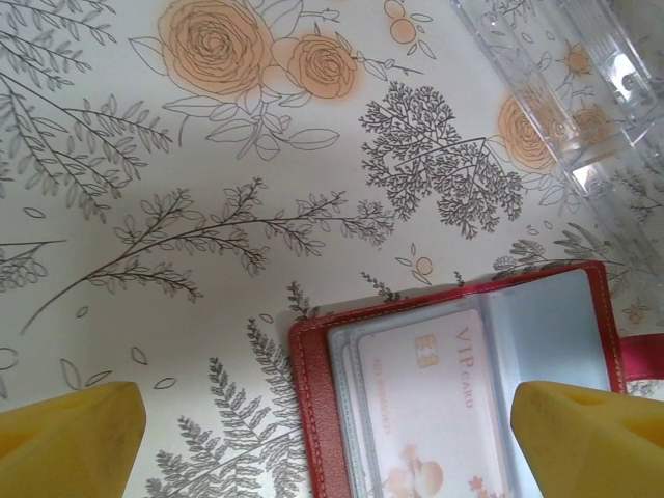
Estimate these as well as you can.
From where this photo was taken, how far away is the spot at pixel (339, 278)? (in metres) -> Around 0.155 m.
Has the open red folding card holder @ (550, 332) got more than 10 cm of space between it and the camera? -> yes
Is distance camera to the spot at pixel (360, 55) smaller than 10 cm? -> no
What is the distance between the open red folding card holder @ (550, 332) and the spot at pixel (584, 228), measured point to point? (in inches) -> My estimate is 2.3 in.
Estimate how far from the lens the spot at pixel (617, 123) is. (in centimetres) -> The spot at pixel (617, 123) sits about 21.5 cm away.
